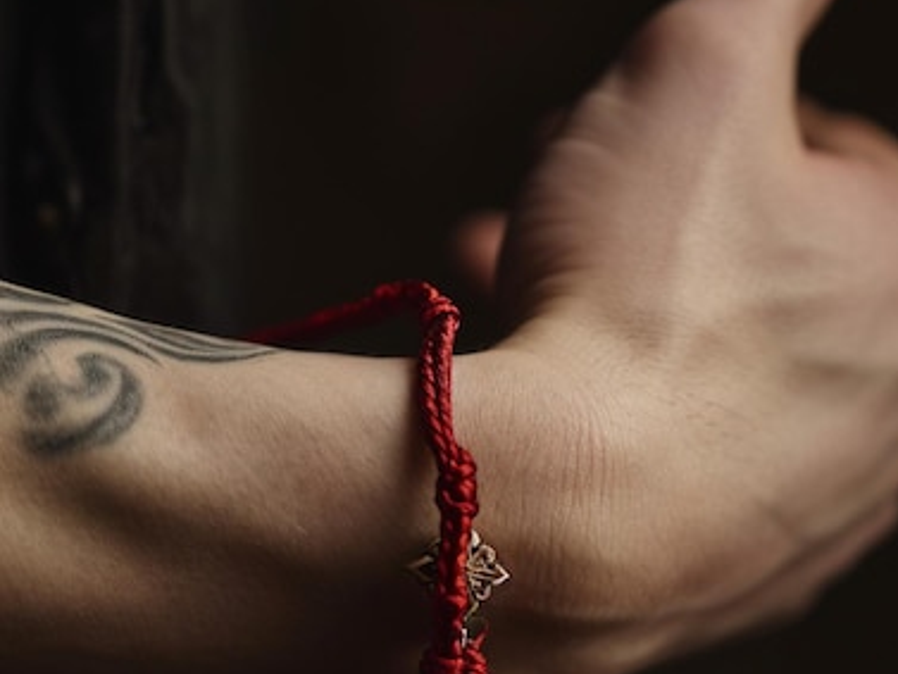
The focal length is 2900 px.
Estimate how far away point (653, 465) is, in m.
0.516
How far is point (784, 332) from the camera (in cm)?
55.9
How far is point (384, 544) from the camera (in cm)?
48.6
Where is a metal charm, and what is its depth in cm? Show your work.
Pixel: (475, 575)
Endpoints: (427, 551), (491, 591)
Size in pixels = sqrt((491 - 427)**2 + (591 - 551)**2) = 75 px
Real size ~ 1.3 cm
Distance from the camera = focal length * real size / size in pixels = 2900 * 1.3 / 75 = 50.3 cm
